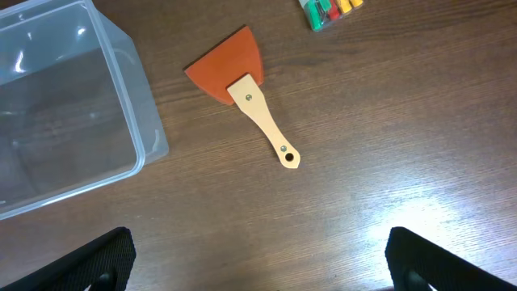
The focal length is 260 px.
<question>Measured only along the gripper's pointing direction, how far away from the fingertips is the orange scraper blade in meters? Format: JSON</question>
<answer>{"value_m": 0.270}</answer>
<question>lateral delta fingertips to the orange scraper blade
Measure in meters. Format: JSON Use signs: + is right.</question>
<answer>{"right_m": -0.032}</answer>
